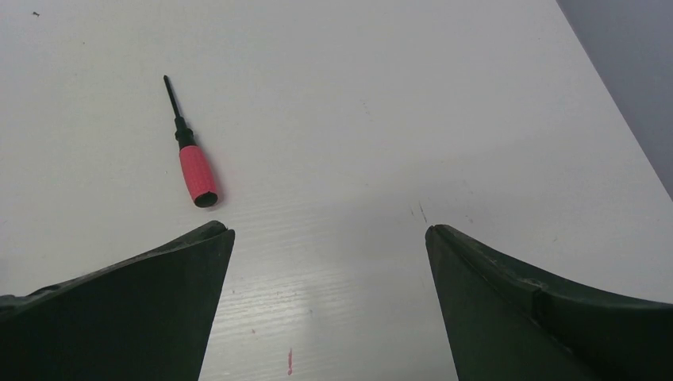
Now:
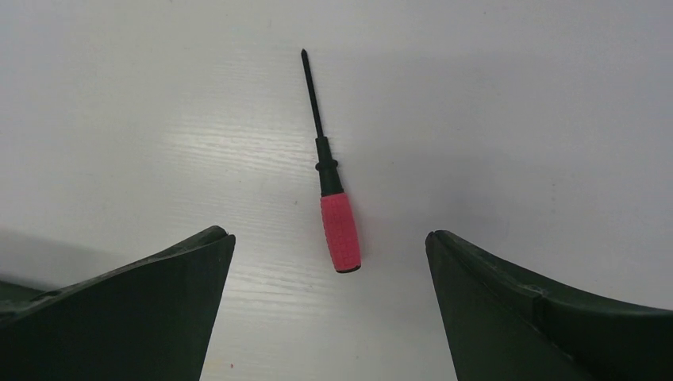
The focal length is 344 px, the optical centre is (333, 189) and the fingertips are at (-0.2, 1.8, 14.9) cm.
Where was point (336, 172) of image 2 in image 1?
[191, 137]
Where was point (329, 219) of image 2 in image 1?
[183, 163]
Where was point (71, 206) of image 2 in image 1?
out of view
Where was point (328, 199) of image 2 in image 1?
[183, 151]
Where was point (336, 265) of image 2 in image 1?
[192, 193]
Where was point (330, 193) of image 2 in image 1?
[183, 147]
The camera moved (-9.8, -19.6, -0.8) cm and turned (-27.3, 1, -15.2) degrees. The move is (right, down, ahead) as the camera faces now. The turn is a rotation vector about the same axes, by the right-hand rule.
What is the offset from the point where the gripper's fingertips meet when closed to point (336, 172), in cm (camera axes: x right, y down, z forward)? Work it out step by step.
Same point in image 1: (191, 137)
Lens distortion: small
Without the rotation = (191, 137) rotated by (27.3, -1, 15.2) degrees = (196, -111)
Shift in y = -111 − 172 = -283 px
Pixels from centre = -111 − 189 = -300 px
Depth = (focal length × move down − pixels from centre × move ahead) ÷ shift = (344 × (-19.6) − (-300) × (-0.8)) ÷ (-283) = (-6742.4 − 240) ÷ (-283) = -6982.4 ÷ (-283) = 24.7 cm
Right of the camera = (x − centre x) × depth ÷ focal length = (336 − 333) × 24.7 ÷ 344 = 0.2 cm
Down from the camera = (y − centre y) × depth ÷ focal length = (172 − 189) × 24.7 ÷ 344 = -1.2 cm
Offset = (right, down, depth) − fingertips = (0.2, -1.2, 24.7) − (-0.2, 1.8, 14.9) = (0.4, -3.0, 9.8) cm
Between the fingers? no
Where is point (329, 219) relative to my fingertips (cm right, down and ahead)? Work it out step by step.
Same point in image 1: (183, 163)
Lens distortion: small
Without the rotation = (183, 163) rotated by (27.3, -1, 15.2) degrees = (184, -74)
Shift in y = -74 − 219 = -293 px
Pixels from centre = -74 − 189 = -263 px
Depth = (focal length × move down − pixels from centre × move ahead) ÷ shift = (344 × (-19.6) − (-263) × (-0.8)) ÷ (-293) = (-6742.4 − 210.4) ÷ (-293) = -6952.8 ÷ (-293) = 23.7 cm
Right of the camera = (x − centre x) × depth ÷ focal length = (329 − 333) × 23.7 ÷ 344 = -0.3 cm
Down from the camera = (y − centre y) × depth ÷ focal length = (219 − 189) × 23.7 ÷ 344 = 2.1 cm
Offset = (right, down, depth) − fingertips = (-0.3, 2.1, 23.7) − (-0.2, 1.8, 14.9) = (-0.1, 0.3, 8.8) cm
Between the fingers? no
